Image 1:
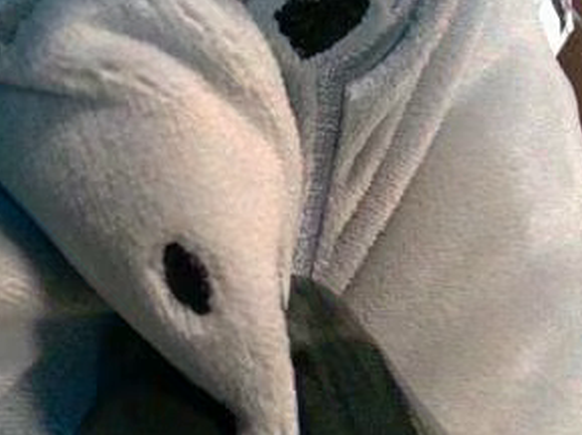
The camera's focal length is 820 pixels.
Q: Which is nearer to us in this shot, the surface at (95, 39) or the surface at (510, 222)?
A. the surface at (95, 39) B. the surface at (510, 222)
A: A
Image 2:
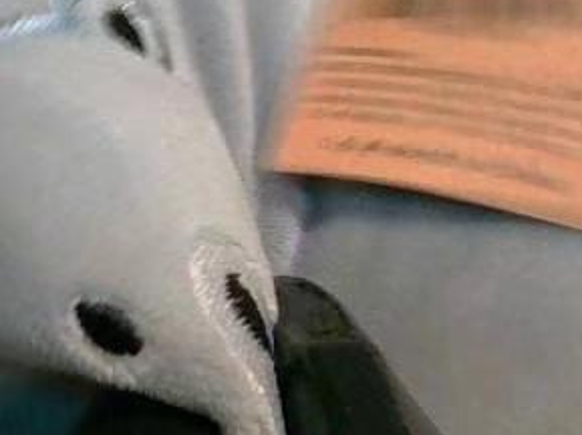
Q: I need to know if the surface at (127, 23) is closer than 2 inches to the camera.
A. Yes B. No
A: B
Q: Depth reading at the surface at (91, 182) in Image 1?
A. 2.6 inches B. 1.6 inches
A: A
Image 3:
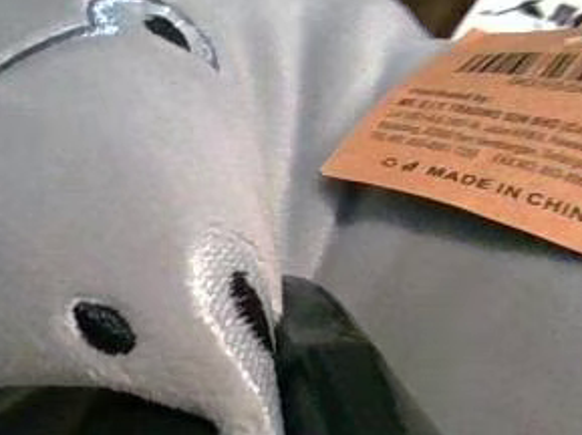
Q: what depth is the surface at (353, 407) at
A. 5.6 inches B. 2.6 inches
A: B
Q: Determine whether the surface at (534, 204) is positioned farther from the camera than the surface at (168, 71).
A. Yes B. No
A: A
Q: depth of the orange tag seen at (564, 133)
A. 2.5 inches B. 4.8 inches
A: B
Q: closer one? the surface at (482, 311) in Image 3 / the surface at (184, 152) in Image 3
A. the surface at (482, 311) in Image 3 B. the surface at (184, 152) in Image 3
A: B
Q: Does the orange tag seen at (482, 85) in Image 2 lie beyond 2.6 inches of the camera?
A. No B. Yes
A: B
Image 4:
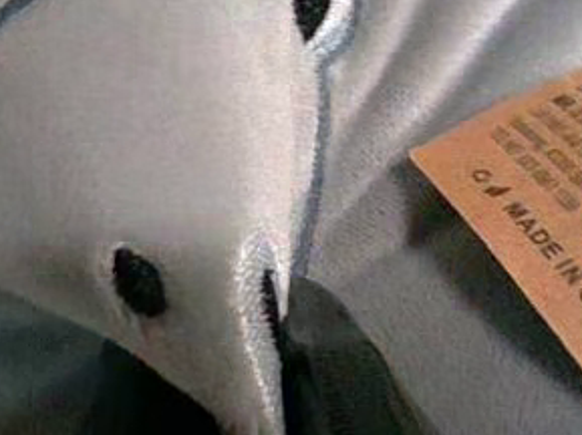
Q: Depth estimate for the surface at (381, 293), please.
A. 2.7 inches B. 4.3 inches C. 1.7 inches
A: B
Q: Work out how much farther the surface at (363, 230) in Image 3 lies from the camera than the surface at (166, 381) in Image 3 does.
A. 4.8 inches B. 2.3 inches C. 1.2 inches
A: B
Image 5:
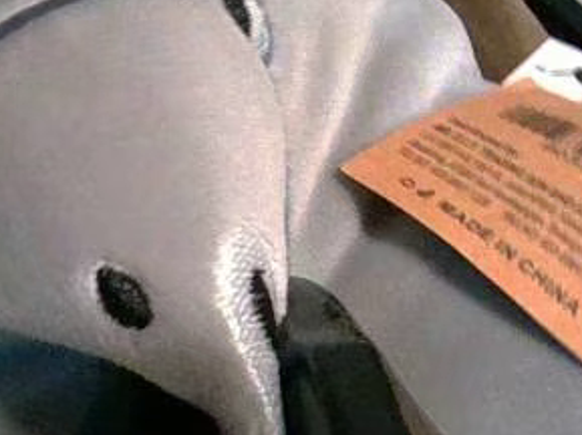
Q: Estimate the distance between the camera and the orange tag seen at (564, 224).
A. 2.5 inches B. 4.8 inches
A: B
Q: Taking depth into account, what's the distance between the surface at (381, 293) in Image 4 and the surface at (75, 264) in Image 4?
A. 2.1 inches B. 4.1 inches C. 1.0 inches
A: A
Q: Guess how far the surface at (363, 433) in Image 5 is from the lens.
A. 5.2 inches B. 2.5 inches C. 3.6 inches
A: B
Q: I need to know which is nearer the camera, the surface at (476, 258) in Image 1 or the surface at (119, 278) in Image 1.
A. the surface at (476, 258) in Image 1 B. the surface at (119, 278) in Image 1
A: B
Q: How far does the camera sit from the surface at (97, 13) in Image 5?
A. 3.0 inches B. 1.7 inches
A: A
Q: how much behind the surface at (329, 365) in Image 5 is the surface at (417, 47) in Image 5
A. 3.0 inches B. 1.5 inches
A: A
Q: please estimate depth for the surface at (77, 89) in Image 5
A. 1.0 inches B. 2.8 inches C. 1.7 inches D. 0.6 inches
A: B
